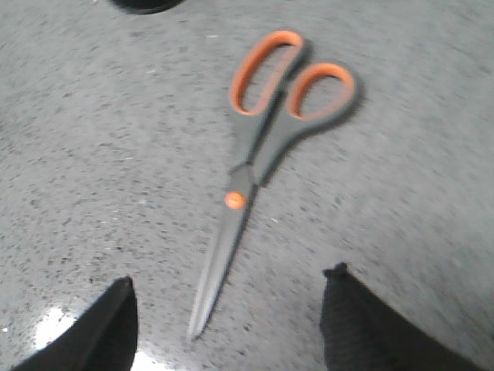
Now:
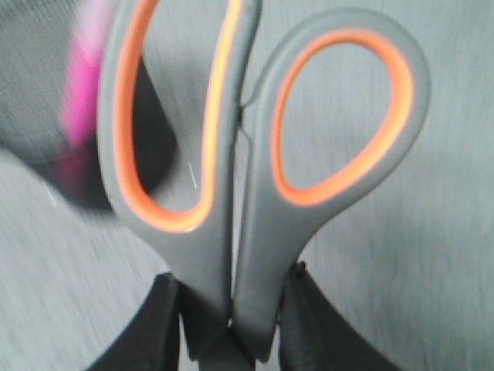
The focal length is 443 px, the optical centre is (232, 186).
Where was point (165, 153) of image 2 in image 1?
out of view
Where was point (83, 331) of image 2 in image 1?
[128, 87]
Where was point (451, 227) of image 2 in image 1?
[452, 13]
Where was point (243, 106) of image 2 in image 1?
moved
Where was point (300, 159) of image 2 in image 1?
out of view
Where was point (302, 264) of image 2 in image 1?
on the gripper
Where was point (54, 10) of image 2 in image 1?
out of view
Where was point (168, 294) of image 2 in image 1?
on the gripper
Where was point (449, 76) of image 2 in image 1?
out of view
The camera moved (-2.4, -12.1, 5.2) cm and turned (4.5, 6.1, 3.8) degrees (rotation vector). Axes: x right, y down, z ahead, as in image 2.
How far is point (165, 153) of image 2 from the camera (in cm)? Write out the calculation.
Match in image 1: out of view, so can't triangulate
Estimated depth ≈ 28.2 cm
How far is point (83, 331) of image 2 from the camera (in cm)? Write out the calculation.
Match in image 1: (128, 87)
Lens distortion: small
Without the rotation = (128, 87) rotated by (-4.5, -6.1, -3.8) degrees = (73, 129)
Disparity in y = 129 − 331 = -202 px
Pixels from centre = 129 − 186 = -57 px
Depth = (focal length × move down − pixels from centre × move ahead) / disparity = (443 × (-12.1) − (-57) × 5.2) / (-202) = (-5360.3 − (-296.4)) / (-202) = -5063.9 / (-202) = 25.1 cm
